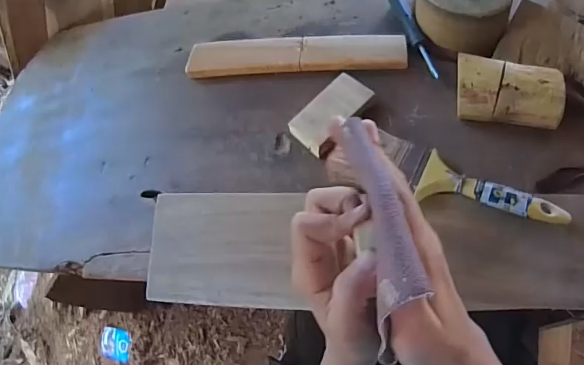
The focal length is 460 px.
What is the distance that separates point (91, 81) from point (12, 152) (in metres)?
0.143

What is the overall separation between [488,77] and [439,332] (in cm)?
27.2

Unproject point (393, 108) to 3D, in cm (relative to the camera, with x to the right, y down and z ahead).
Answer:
(10.0, -7.4, 43.9)

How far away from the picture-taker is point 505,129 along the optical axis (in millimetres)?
406

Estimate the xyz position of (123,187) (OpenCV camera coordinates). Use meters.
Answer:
(-0.183, 0.004, 0.469)

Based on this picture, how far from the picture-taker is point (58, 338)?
5.225ft

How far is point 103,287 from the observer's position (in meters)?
0.963

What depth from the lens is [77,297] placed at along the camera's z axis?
86.4cm

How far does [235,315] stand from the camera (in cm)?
115.1

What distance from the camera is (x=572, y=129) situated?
0.386 metres

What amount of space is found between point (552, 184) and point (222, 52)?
371mm

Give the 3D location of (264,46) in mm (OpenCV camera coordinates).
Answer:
(-32, -149, 482)

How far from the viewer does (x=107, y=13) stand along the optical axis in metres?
0.623

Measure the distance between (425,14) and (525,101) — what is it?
0.451ft

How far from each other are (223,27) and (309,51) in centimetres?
12.9

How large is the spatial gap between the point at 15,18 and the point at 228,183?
0.461m

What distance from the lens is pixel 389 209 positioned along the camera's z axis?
0.188 m

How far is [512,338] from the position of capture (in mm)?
517
